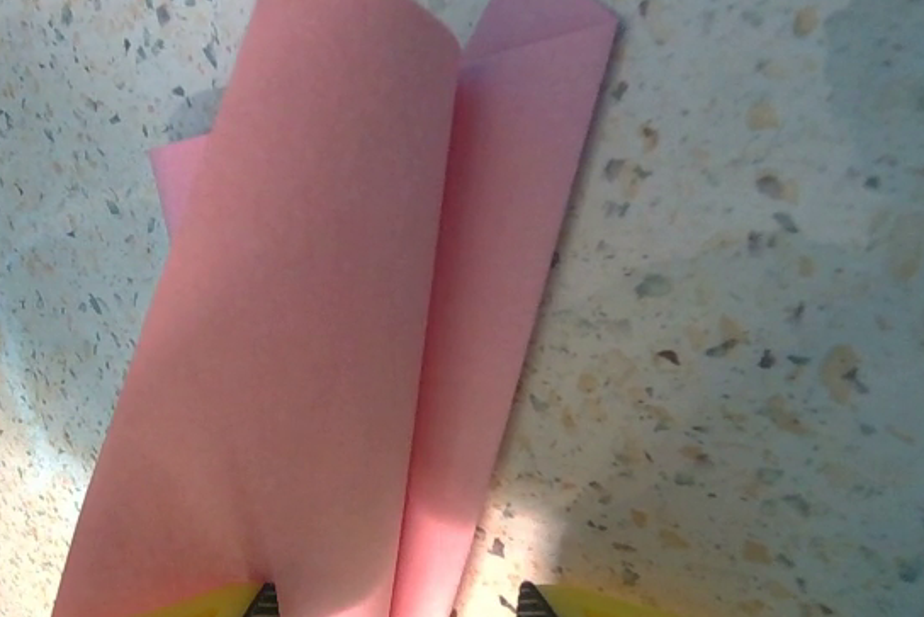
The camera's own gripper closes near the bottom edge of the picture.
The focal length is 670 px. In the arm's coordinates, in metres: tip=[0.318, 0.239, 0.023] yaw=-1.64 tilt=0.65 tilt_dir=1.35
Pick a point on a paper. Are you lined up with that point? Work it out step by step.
Paper: at (259, 451)
Spot straight below the gripper: (448, 567)
Offset right in the image ≈ -0.010 m
Offset up in the image ≈ 0.028 m
Image right, in the arm's axes = (cos(yaw), sin(yaw)) = (cos(-1.64), sin(-1.64)) = (-0.069, -0.998)
Image up, in the arm's axes = (-sin(yaw), cos(yaw)) = (0.998, -0.069)
Move = offset right × image right + offset up × image up = -0.010 × (-0.069, -0.998) + 0.028 × (0.998, -0.069) = (0.029, 0.008) m
Goal = tip + move = (0.318, 0.239) + (0.029, 0.008) = (0.347, 0.247) m
Length of the move = √(0.029² + 0.008²) = 0.030 m
Lined up (within 0.02 m)? 0.030 ≥ 0.02, so no
